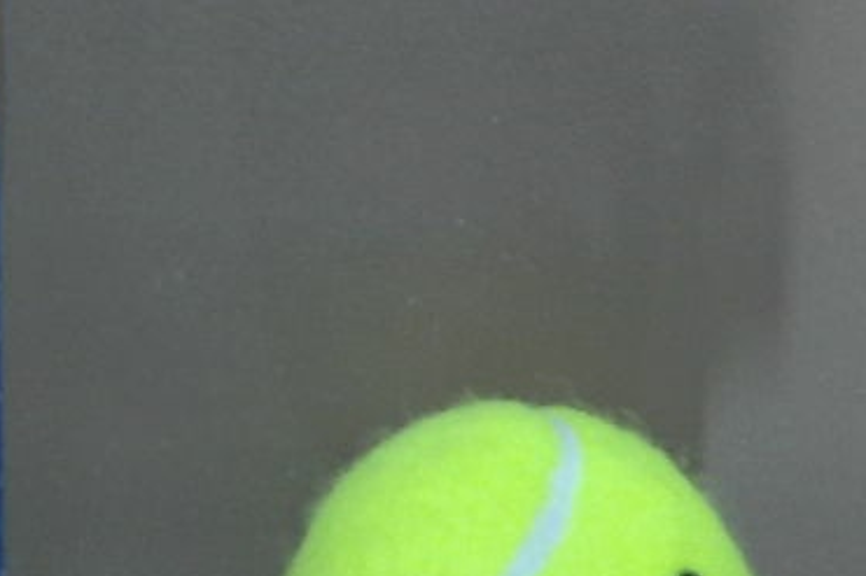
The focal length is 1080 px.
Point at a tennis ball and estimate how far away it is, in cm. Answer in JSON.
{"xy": [512, 553], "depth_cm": 13.1}
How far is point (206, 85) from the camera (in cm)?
17.7
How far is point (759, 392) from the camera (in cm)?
19.2
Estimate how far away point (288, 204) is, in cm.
18.0
